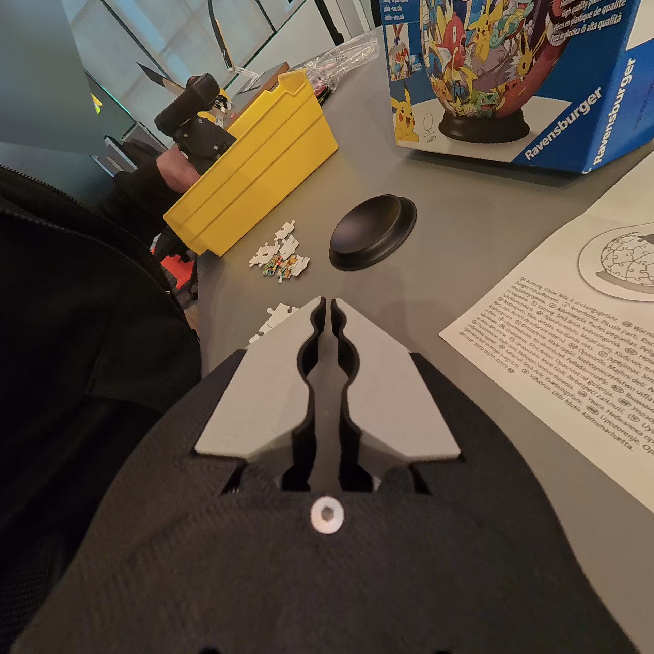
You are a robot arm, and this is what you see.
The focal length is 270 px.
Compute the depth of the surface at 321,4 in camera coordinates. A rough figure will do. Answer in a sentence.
Judging by eye, the surface at 321,4 is 1.40 metres from the camera.

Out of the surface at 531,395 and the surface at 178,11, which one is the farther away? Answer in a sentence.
Of the surface at 531,395 and the surface at 178,11, the more remote from the camera is the surface at 178,11.

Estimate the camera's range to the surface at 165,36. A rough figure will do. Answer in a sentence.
Measured from the camera, the surface at 165,36 is 3.51 metres away.

